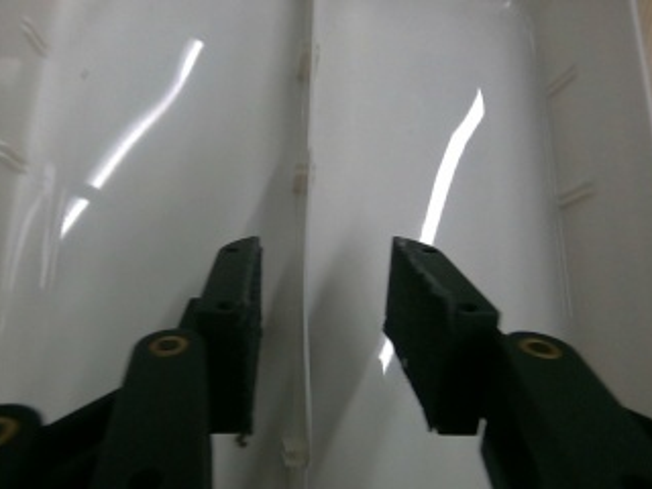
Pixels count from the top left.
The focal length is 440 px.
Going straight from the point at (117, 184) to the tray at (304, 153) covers 5.8 cm.
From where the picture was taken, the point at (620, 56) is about 13.2 cm away.
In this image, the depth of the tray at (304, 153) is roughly 14.0 cm.
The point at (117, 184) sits 12.9 cm from the camera.
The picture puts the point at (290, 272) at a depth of 13.2 cm.
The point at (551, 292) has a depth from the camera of 14.4 cm.
